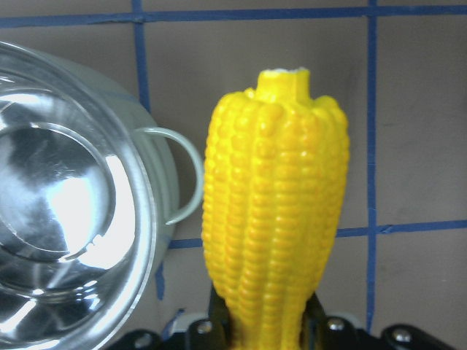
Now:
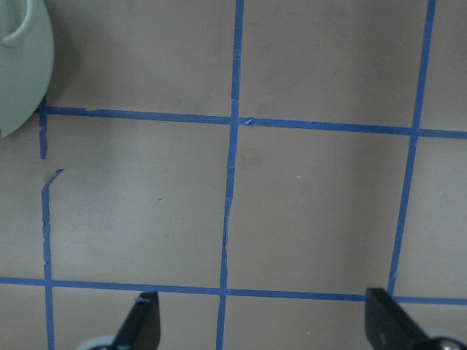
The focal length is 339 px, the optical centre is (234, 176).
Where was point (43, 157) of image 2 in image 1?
[159, 297]
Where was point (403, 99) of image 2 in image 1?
out of view
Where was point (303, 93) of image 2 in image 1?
[443, 192]
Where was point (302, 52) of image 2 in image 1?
[441, 149]
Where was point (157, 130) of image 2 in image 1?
hidden
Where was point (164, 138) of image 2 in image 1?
hidden
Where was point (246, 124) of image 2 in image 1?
[385, 232]
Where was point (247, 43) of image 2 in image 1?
[382, 146]
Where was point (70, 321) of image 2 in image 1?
out of view
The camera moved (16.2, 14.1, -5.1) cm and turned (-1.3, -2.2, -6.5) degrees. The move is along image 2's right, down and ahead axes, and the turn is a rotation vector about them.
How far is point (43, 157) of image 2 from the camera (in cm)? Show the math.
In image 1: (159, 297)
Lens distortion: small
With the camera's turn undone = (159, 297) rotated by (1.3, 2.2, 6.5) degrees = (160, 279)
Shift in y = 279 - 157 = 122 px
Pixels from centre = 279 - 176 = 103 px
Depth = (focal length × move down - pixels from centre × move ahead) / shift = (339 × 14.1 - 103 × (-5.1)) / 122 = (4779.9 - (-525.3)) / 122 = 5305.2 / 122 = 43.5 cm
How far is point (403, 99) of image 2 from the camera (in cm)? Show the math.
In image 1: out of view, so can't triangulate
Depth by eye ≈ 42.9 cm
